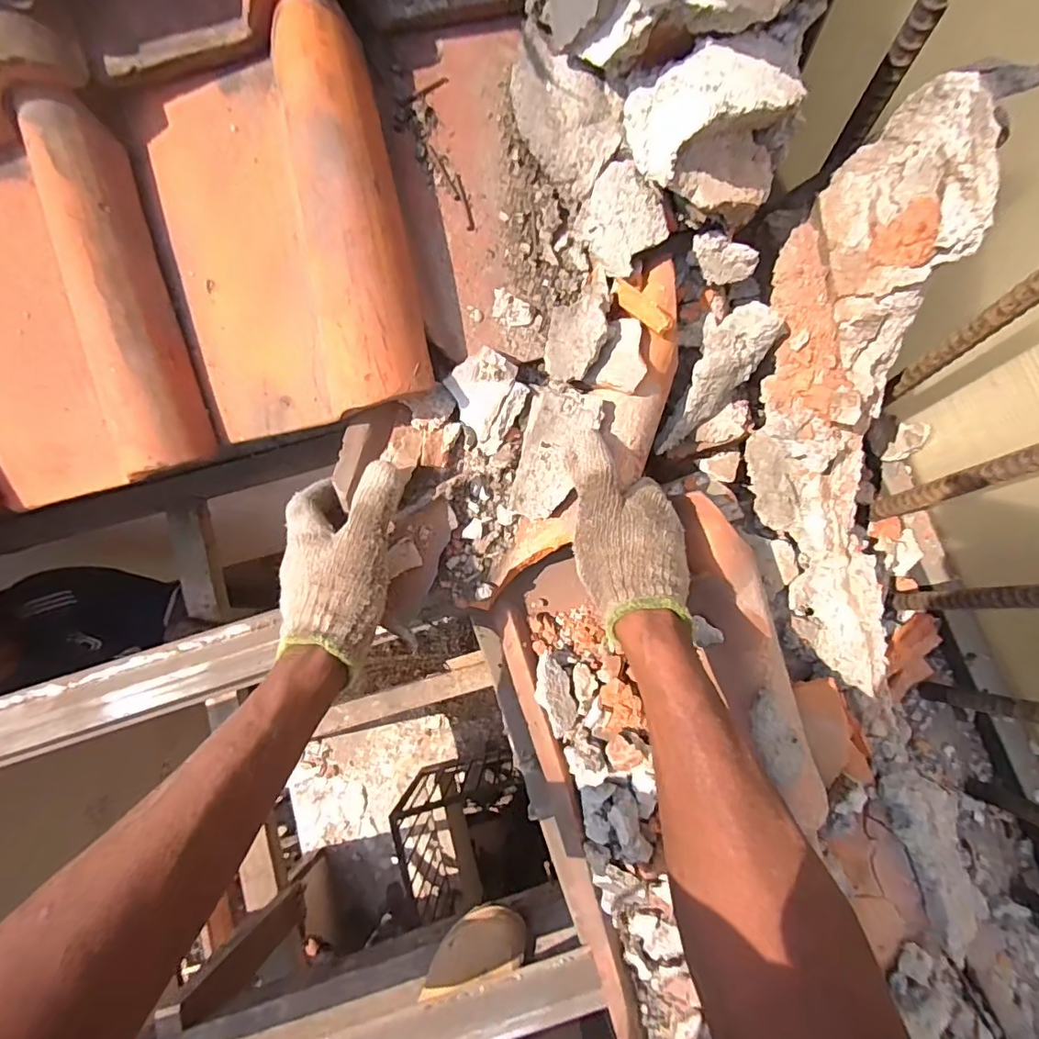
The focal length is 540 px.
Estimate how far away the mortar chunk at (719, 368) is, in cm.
45.0
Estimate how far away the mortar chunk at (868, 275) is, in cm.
40.2
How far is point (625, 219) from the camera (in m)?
0.368
